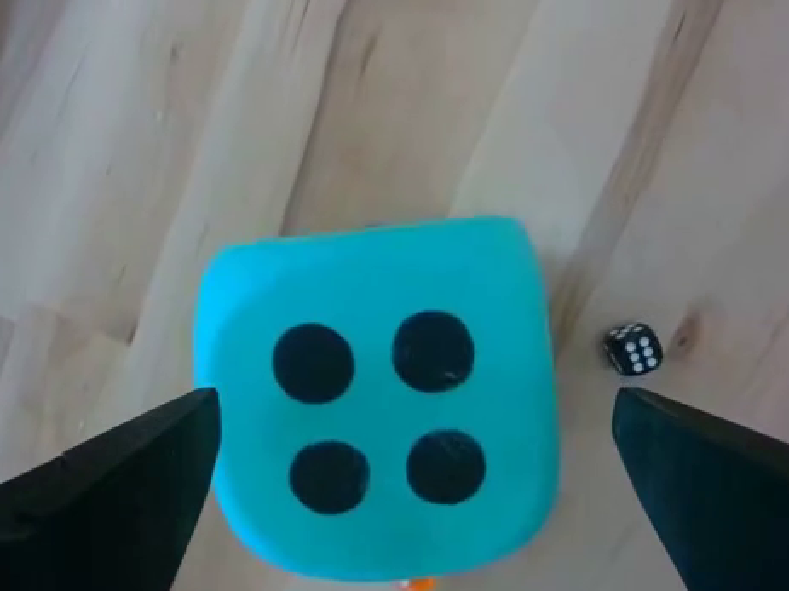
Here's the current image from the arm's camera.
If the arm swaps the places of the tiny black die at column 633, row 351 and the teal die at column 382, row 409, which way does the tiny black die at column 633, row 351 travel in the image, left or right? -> left
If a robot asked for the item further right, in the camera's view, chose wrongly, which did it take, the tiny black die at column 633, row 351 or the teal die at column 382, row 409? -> the teal die
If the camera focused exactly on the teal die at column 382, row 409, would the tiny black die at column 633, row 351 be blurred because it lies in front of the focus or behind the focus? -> behind the focus
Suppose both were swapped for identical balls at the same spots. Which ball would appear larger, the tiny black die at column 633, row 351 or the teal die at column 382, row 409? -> the teal die
